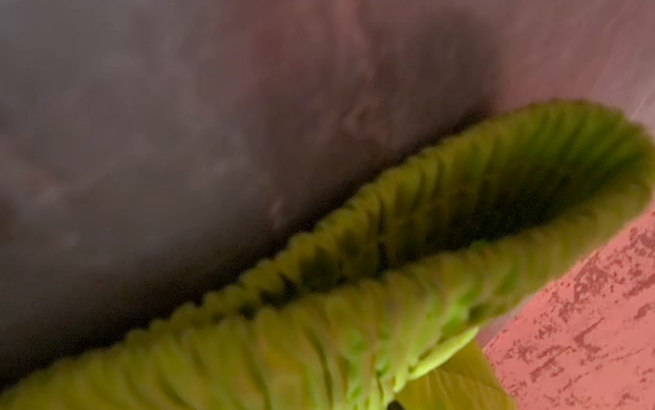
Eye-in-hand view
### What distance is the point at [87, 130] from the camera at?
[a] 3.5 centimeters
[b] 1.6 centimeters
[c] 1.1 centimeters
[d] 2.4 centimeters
a

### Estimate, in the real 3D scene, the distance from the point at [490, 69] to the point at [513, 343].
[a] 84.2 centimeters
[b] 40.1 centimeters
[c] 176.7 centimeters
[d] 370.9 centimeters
b

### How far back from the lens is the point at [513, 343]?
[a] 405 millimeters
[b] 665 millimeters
a

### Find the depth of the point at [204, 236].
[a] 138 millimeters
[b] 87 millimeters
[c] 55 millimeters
c

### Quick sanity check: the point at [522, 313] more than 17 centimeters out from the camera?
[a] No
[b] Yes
b

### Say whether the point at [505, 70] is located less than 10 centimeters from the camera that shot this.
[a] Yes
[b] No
a

